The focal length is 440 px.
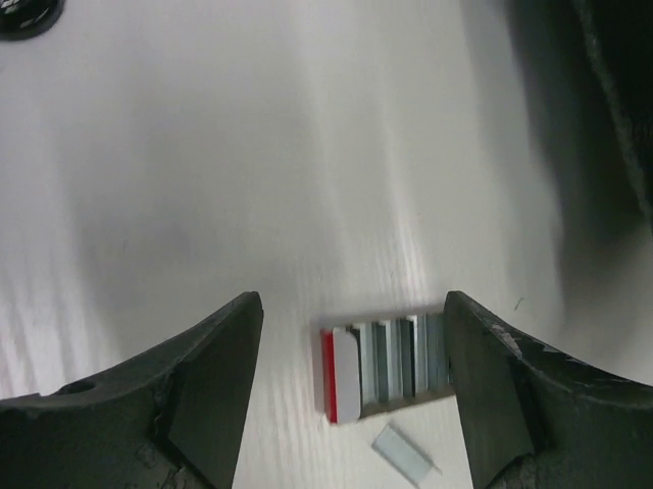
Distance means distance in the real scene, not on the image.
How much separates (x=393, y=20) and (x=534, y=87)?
0.300 ft

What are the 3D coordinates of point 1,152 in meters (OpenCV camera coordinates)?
(-0.099, -0.028, 0.142)

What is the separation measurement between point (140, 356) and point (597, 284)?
0.850ft

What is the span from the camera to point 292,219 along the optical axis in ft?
0.59

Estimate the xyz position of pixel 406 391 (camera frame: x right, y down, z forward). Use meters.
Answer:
(0.036, 0.066, 0.195)

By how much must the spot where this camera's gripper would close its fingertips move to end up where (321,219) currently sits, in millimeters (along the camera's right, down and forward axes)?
(-11, -29, 35)

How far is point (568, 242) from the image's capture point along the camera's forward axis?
0.24m

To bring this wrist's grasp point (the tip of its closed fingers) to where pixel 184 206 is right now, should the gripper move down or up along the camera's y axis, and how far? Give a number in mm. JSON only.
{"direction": "up", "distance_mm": 33}

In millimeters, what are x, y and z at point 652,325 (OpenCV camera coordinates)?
(218, 54, 277)

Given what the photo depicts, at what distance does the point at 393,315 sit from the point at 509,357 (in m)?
0.11

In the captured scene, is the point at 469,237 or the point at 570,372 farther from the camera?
the point at 469,237

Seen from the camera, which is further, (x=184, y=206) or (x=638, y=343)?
(x=638, y=343)

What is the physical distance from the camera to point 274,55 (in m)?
0.17

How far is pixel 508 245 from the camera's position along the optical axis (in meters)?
0.23

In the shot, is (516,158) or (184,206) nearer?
(184,206)

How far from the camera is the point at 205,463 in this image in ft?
0.31

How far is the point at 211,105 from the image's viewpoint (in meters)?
0.17

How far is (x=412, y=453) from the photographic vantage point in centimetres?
20.2

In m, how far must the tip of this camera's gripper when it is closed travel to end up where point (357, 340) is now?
0.04

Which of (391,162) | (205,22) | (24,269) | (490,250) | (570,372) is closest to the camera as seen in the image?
(570,372)

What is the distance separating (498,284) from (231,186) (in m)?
0.14

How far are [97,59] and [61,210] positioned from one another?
52mm

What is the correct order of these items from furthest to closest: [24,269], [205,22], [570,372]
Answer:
[205,22] > [24,269] > [570,372]

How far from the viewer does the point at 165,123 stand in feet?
0.52

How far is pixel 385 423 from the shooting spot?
19.6cm

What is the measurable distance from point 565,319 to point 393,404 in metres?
0.12

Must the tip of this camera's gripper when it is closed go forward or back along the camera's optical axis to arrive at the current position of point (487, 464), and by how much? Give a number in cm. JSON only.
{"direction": "back", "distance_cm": 5.2}
